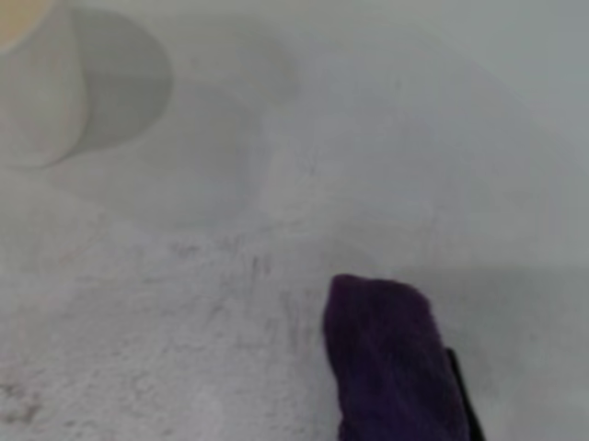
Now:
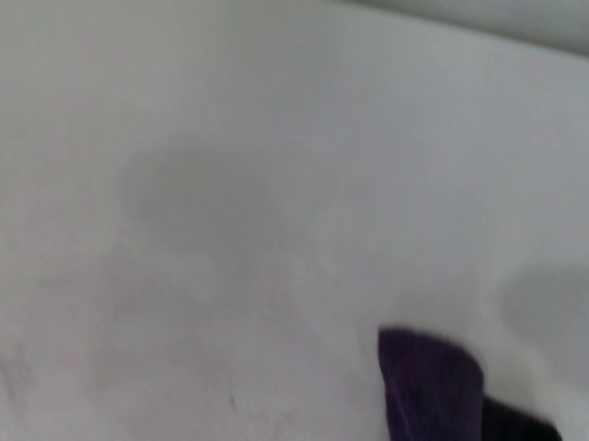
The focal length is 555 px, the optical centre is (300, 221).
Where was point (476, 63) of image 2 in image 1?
out of view
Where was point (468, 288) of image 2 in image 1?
out of view
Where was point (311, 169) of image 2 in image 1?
out of view
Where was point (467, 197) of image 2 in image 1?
out of view
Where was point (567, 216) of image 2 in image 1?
out of view
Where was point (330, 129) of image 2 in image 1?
out of view
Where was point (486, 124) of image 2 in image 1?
out of view
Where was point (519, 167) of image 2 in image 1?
out of view
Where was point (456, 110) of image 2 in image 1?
out of view
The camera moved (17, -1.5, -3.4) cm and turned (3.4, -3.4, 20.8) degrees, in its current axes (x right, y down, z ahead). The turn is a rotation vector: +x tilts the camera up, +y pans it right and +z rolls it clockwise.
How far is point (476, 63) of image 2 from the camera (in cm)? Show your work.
Match in image 1: out of view, so can't triangulate
Depth by eye: about 35.0 cm
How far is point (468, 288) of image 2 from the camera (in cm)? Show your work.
Match in image 1: out of view, so can't triangulate
Depth by eye: about 30.8 cm
